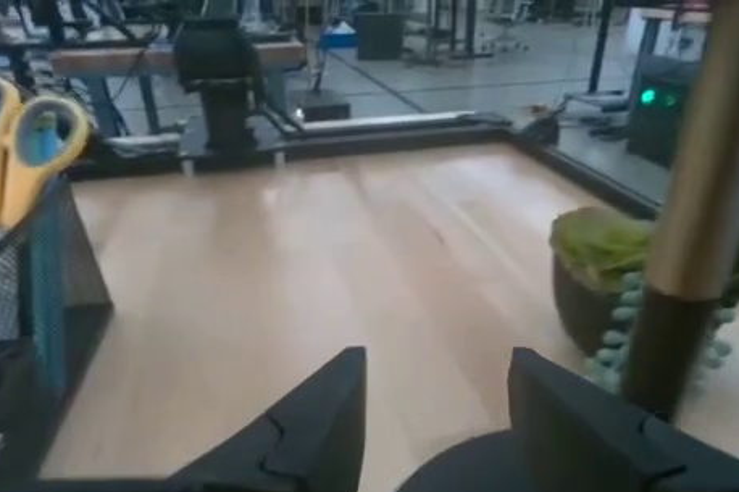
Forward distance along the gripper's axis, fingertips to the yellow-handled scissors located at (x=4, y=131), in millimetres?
217
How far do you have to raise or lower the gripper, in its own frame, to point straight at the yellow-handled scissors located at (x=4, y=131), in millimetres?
37 up
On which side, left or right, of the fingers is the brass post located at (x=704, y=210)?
right
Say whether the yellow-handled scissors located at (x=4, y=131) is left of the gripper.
yes
